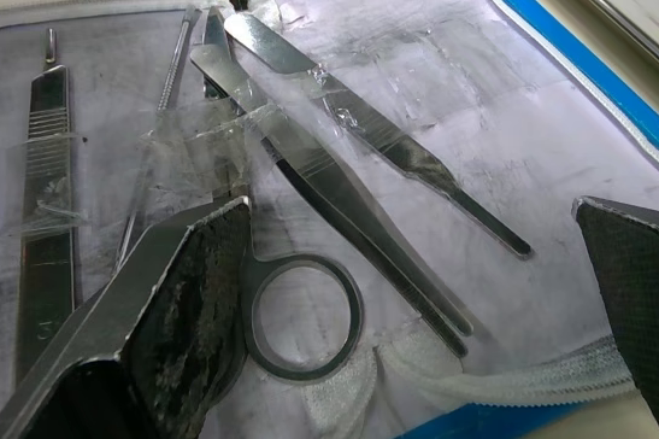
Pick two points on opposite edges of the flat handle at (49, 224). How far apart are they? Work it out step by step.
Physical size ≈ 1.2 cm
Edges: (22, 223), (76, 225)
Size in pixels = √((76 - 22)² + (225 - 223)²) = 54 px
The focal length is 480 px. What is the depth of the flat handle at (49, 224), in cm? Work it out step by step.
Depth = focal length × physical size / size in pixels = 480 × 1.2 / 54 = 10.7 cm
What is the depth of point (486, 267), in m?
0.104
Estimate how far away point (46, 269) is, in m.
0.096
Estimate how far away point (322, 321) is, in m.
0.098
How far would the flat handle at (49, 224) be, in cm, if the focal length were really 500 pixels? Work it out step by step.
Depth = focal length × physical size / size in pixels = 500 × 1.2 / 54 = 11.1 cm
